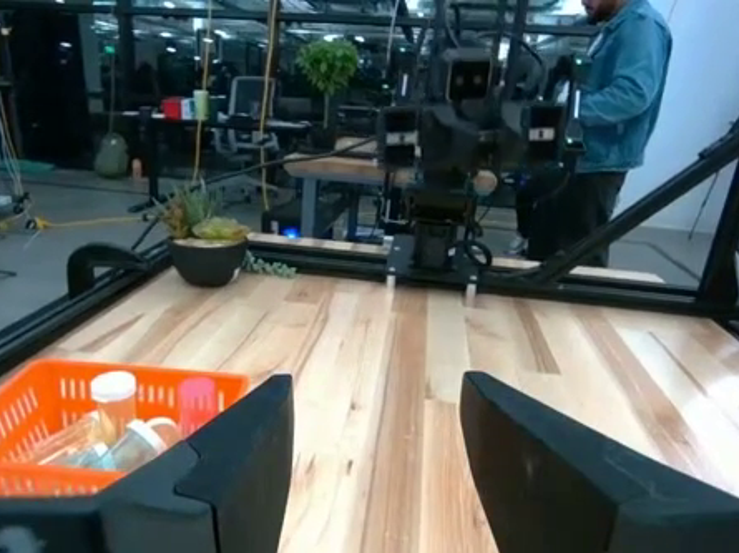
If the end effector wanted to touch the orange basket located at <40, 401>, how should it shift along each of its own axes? Left by 8.3 inches / down by 5.1 inches / forward by 8.8 inches.
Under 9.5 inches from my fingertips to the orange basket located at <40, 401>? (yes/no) No.
